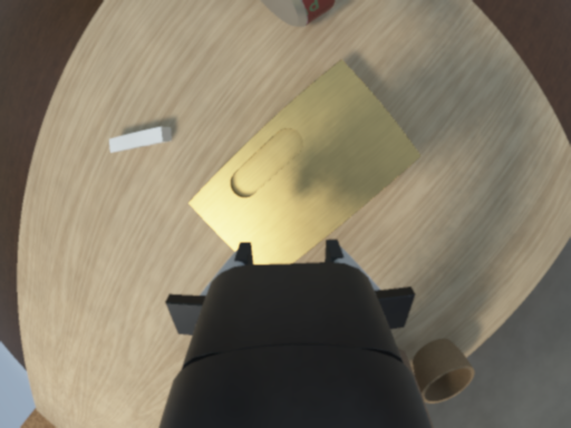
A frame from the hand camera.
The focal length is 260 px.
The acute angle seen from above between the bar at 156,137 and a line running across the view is 4 degrees.
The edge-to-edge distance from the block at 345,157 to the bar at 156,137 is 6 centimeters.
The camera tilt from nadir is 17 degrees.
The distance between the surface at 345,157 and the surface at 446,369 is 25 centimeters.
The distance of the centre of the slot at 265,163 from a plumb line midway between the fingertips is 5 centimeters.
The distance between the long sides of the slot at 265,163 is 2 centimeters.
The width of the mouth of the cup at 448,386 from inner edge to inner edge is 6 centimeters.
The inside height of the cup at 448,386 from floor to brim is 5 centimeters.
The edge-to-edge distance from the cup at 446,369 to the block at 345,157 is 21 centimeters.
